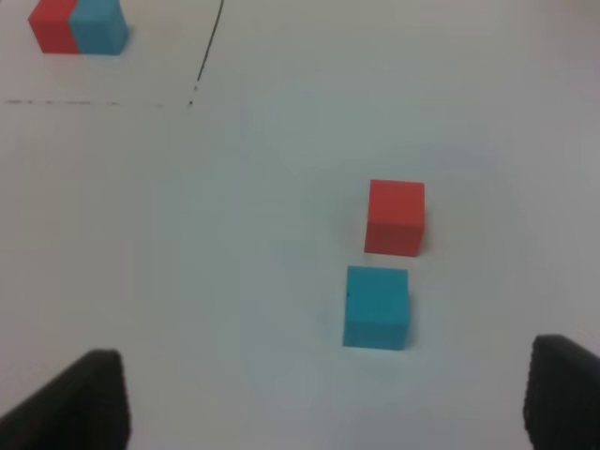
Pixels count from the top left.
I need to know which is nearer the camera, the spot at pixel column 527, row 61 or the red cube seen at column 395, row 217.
The red cube seen at column 395, row 217
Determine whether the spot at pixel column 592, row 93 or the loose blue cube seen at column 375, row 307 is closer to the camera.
The loose blue cube seen at column 375, row 307
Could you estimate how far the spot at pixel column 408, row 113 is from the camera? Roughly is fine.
Roughly 52 centimetres
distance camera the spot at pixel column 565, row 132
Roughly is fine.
Roughly 49 centimetres
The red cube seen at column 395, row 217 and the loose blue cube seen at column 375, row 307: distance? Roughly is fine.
Roughly 7 centimetres
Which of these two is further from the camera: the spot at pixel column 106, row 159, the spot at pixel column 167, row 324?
The spot at pixel column 106, row 159
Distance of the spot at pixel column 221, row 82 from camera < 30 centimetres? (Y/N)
N
